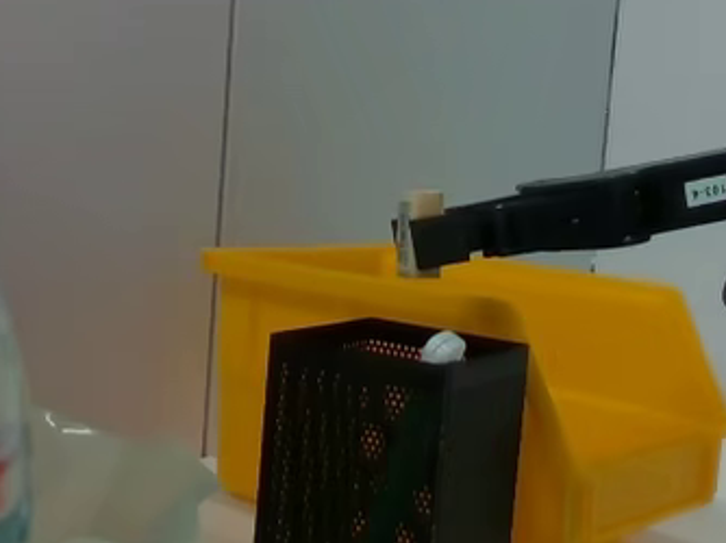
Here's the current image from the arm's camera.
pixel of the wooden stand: no wooden stand in view
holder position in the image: (381, 496)
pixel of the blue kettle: not in this picture
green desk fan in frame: no
